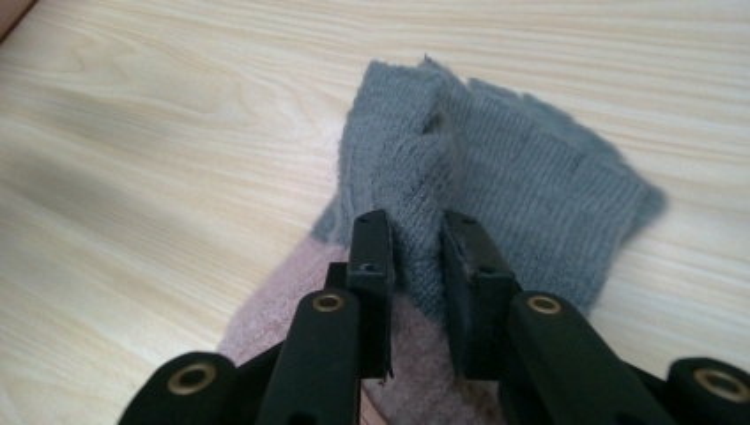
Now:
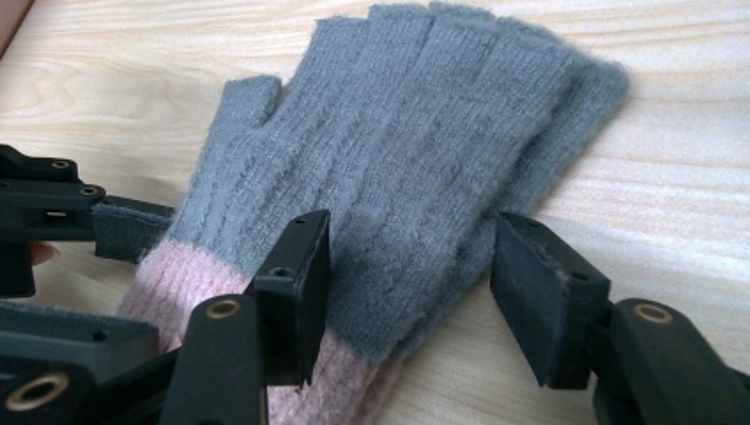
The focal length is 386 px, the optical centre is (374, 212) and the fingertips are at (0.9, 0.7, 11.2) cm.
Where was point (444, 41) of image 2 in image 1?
[543, 145]
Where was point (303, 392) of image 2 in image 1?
[387, 384]
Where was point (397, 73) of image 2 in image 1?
[506, 157]
